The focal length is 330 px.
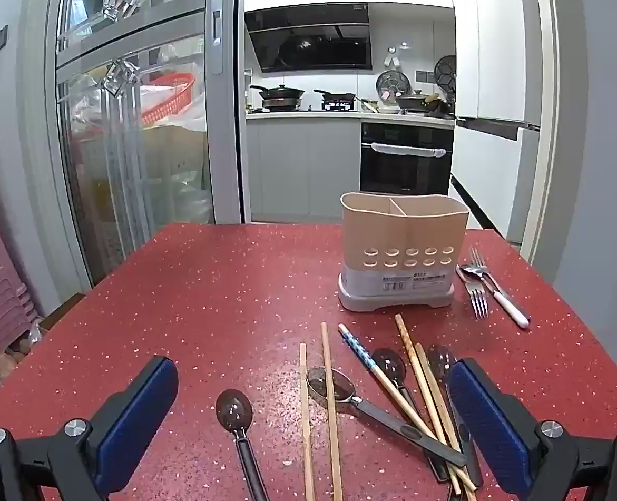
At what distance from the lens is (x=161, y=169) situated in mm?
802

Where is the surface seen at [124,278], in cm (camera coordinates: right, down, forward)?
(-30.9, 4.4, 48.2)

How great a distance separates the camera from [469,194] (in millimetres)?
1053

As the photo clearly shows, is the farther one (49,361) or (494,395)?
(49,361)

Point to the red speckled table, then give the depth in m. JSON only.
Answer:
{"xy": [213, 284], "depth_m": 0.465}

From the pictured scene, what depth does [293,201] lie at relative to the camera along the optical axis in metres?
2.207

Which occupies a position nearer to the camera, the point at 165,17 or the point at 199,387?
the point at 199,387

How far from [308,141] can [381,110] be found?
64.8cm

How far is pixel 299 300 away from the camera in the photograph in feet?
1.397

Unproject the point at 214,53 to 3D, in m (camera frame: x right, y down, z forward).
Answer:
(-0.197, -0.416, 0.572)

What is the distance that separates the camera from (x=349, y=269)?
15.22 inches

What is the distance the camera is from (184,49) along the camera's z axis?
594mm

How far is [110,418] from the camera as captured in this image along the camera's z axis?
0.066 m

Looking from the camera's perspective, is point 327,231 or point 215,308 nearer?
point 215,308

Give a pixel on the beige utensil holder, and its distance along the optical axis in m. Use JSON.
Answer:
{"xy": [400, 252], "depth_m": 0.362}

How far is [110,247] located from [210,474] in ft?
3.108

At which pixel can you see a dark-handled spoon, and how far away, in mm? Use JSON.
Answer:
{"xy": [250, 458], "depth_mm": 210}

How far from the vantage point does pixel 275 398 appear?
27.2cm

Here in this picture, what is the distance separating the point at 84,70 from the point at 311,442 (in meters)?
1.028

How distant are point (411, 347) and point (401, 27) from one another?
8.085 feet
